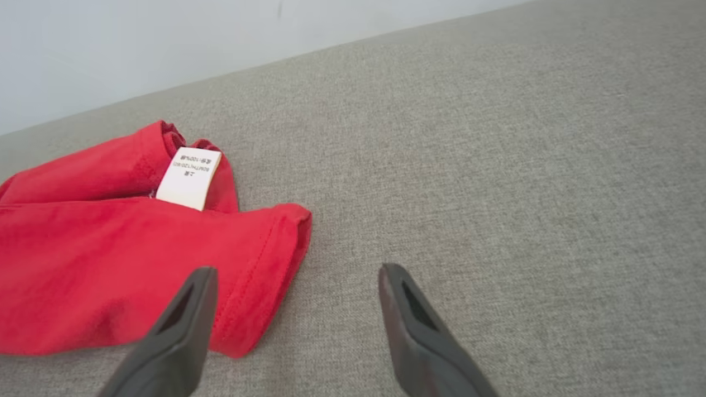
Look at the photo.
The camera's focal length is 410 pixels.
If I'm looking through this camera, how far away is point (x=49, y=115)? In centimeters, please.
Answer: 54.6 cm
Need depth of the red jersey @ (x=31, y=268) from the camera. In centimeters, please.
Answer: 17.4 cm
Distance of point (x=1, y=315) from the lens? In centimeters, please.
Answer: 15.6 cm
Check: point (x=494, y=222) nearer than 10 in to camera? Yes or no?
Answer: yes
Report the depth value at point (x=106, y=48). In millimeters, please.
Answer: 498 mm
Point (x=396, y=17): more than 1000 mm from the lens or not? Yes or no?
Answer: no
